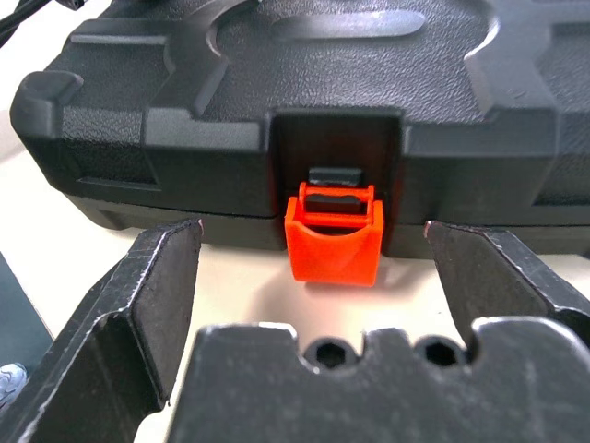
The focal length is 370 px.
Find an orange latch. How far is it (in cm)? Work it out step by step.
Location: (345, 258)
Endpoints: (286, 232), (382, 236)
Size in pixels = sqrt((382 - 286)**2 + (236 - 232)**2) = 96 px
Actual size ~ 2.9 cm
Depth = focal length * actual size / size in pixels = 370 * 2.9 / 96 = 11.2 cm
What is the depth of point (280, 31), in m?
0.135
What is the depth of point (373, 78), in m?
0.108
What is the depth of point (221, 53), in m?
0.128
